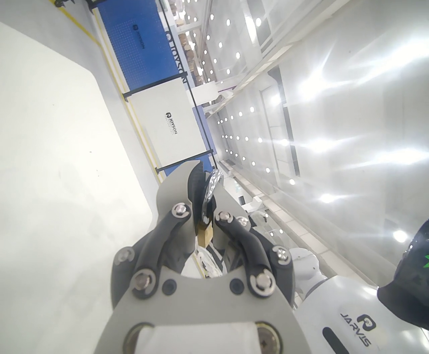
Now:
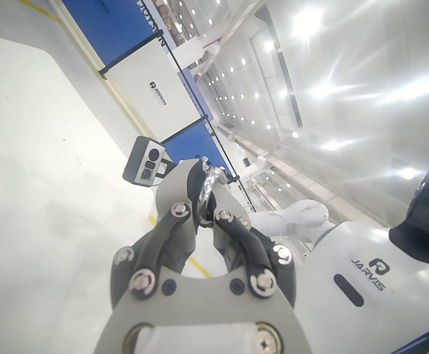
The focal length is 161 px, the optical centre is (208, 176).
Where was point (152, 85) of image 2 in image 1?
[168, 115]
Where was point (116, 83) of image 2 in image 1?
[135, 107]
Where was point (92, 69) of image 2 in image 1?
[117, 90]
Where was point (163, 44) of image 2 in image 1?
[184, 81]
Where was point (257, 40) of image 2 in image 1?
[266, 93]
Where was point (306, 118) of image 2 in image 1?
[304, 168]
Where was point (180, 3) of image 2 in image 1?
[205, 51]
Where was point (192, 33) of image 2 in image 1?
[211, 77]
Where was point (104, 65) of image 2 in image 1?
[128, 90]
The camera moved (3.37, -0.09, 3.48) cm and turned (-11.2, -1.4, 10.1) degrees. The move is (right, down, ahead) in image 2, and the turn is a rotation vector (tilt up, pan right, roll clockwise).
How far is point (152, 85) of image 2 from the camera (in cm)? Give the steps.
Same point in image 1: (168, 115)
Lens distortion: small
Without the rotation = (168, 115) rotated by (11.2, 1.4, -10.1) degrees = (155, 85)
Disparity in x = 155 − 152 = 3 px, too small to triangulate
Estimated depth ≈ 264.6 cm
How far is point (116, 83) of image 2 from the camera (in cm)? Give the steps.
Same point in image 1: (135, 107)
Lens distortion: small
Without the rotation = (135, 107) rotated by (11.2, 1.4, -10.1) degrees = (118, 83)
Disparity in x = 118 − 116 = 2 px, too small to triangulate
Estimated depth ≈ 259.1 cm
